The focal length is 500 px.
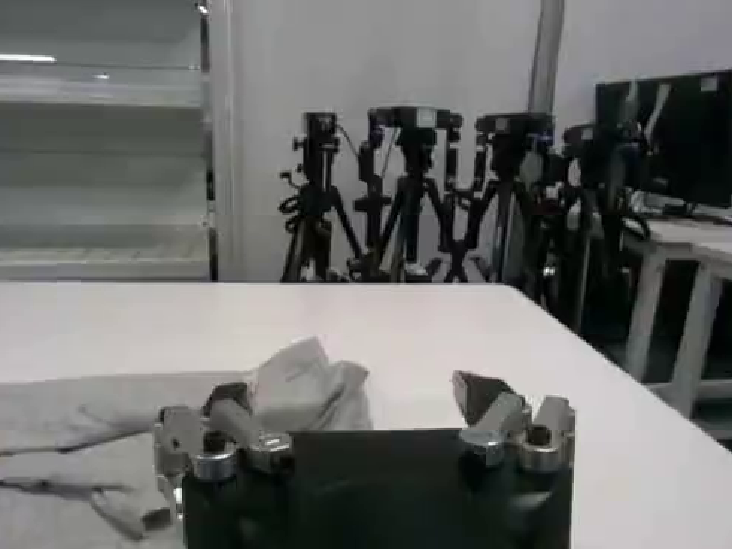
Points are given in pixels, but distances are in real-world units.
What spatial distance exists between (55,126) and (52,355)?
3.530 ft

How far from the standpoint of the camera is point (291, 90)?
1582mm

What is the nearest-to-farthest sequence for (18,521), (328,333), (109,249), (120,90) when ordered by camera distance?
(18,521) → (328,333) → (120,90) → (109,249)

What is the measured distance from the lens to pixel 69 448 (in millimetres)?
339

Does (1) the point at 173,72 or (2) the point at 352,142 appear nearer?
(1) the point at 173,72

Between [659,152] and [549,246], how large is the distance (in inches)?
19.47

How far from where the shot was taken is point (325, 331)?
22.57 inches

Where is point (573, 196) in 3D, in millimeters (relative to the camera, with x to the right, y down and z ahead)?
(584, -220, 1416)

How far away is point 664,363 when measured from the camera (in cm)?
156.4

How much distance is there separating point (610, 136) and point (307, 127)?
80.3 cm

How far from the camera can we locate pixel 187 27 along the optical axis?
1343 millimetres

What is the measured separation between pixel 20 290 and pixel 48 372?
0.295m

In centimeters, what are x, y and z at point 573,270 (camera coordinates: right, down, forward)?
(58.3, -1.0, 141.0)

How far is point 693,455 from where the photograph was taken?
371 mm

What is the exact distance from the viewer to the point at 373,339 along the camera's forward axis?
559 mm

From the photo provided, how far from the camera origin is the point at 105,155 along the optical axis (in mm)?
1338

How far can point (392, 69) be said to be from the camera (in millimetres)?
1653

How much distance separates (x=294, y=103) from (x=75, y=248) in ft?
2.621

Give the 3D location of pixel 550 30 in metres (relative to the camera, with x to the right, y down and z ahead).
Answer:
(0.636, -0.839, 1.730)

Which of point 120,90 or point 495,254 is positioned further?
point 495,254

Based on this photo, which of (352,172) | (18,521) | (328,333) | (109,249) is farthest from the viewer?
(352,172)

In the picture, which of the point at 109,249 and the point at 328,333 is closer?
the point at 328,333

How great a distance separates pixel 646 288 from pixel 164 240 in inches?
50.77
